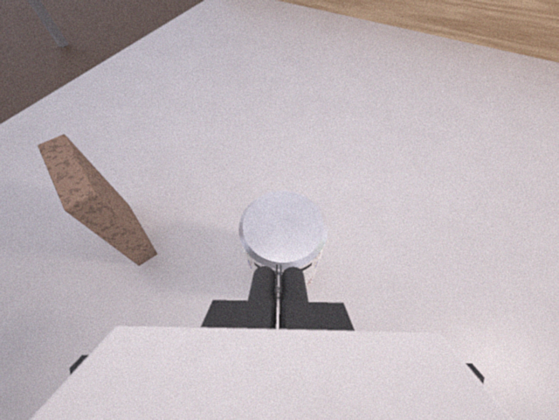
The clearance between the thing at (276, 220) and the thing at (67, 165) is 116 mm.
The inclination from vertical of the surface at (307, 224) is 90 degrees.
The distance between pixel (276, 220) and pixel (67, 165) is 189 mm.
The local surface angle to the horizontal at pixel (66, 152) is 1 degree.
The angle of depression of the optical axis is 58 degrees.
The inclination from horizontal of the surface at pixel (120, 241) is 90 degrees.
